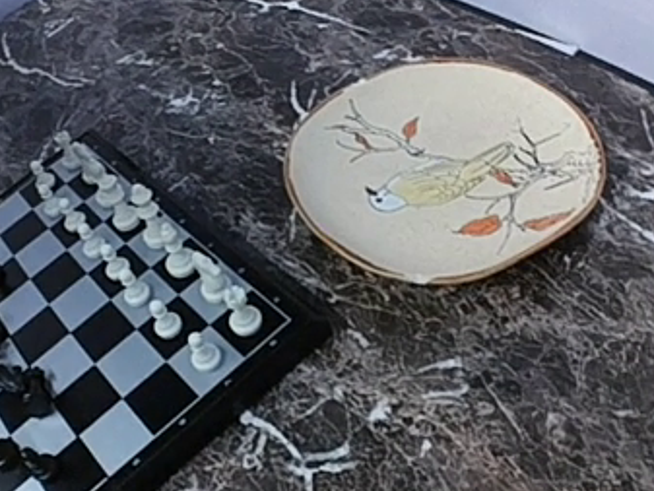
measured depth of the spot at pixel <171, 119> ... 0.523 m
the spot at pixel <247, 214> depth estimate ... 0.438 m
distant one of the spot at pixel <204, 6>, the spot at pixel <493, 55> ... the spot at pixel <204, 6>
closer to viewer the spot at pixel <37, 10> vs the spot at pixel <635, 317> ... the spot at pixel <635, 317>
